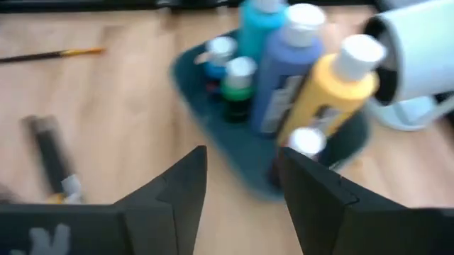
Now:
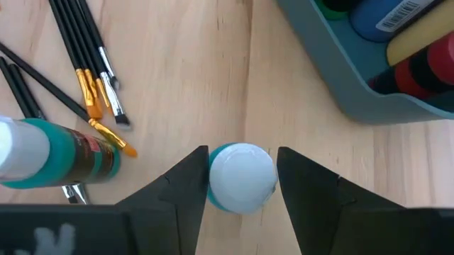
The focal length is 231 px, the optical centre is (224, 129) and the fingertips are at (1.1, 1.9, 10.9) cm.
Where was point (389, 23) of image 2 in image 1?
[267, 128]
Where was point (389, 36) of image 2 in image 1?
[274, 134]
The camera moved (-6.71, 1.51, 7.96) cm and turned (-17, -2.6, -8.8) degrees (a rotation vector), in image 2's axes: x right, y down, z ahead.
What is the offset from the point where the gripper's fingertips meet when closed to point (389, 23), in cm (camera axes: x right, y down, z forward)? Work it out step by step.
Same point in image 1: (267, 128)
Lens distortion: small
Corrected for the turn = (267, 128) rotated by (17, 2.6, 8.8) degrees = (285, 65)
Parallax in x = 285 - 389 = -104 px
Pixels from centre = 285 - 224 = 61 px
Depth = (focal length * move right - pixels from centre * move ahead) / parallax = (231 * (-6.71) - 61 * 7.96) / (-104) = (-1550.01 - 485.56) / (-104) = -2035.57 / (-104) = 19.6 cm
Right of the camera ~ 14.1 cm
Down from the camera ~ -9.2 cm
Offset = (right, down, depth) - fingertips = (14.1, -9.2, 19.6) - (1.1, 1.9, 10.9) = (13.0, -11.1, 8.7) cm
Between the fingers? no
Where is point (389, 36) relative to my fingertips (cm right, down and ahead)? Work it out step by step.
Same point in image 1: (274, 134)
Lens distortion: small
Corrected for the turn = (274, 134) rotated by (17, 2.6, 8.8) degrees = (291, 73)
Parallax in x = 291 - 389 = -98 px
Pixels from centre = 291 - 224 = 67 px
Depth = (focal length * move right - pixels from centre * move ahead) / parallax = (231 * (-6.71) - 67 * 7.96) / (-98) = (-1550.01 - 533.32) / (-98) = -2083.33 / (-98) = 21.3 cm
Right of the camera ~ 15.5 cm
Down from the camera ~ -8.7 cm
Offset = (right, down, depth) - fingertips = (15.5, -8.7, 21.3) - (1.1, 1.9, 10.9) = (14.4, -10.6, 10.4) cm
Between the fingers? no
